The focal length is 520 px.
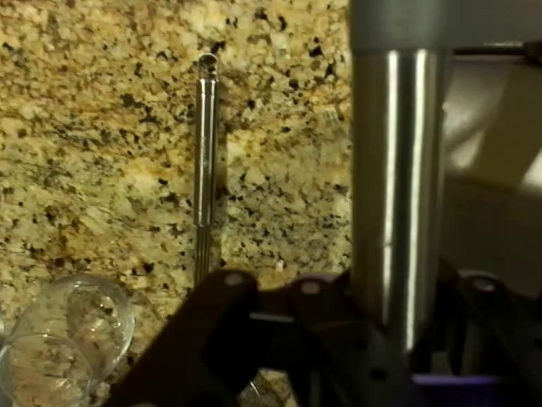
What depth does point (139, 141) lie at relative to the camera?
44.3 centimetres

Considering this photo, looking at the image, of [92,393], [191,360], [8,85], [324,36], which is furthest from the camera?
[92,393]

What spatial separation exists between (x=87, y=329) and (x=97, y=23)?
0.268 m

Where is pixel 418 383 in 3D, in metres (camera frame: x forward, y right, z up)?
(0.088, 0.025, -0.031)

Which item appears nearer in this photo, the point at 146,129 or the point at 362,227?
the point at 362,227

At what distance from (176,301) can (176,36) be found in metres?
0.230

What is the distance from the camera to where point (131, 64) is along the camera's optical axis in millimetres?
426

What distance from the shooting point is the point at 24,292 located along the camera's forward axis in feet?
1.620

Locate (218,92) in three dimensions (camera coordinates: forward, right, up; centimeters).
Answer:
(41.6, -4.1, 8.7)

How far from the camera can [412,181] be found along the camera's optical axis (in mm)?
107

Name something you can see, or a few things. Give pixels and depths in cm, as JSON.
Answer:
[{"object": "bar", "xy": [397, 163], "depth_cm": 10.6}]

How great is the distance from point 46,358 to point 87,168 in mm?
192

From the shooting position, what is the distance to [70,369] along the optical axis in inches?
19.87

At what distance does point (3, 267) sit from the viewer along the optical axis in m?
0.488

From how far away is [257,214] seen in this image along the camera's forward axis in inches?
17.87

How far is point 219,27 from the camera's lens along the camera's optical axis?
1.351 ft

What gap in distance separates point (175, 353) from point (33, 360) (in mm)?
468

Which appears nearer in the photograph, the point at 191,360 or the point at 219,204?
the point at 191,360
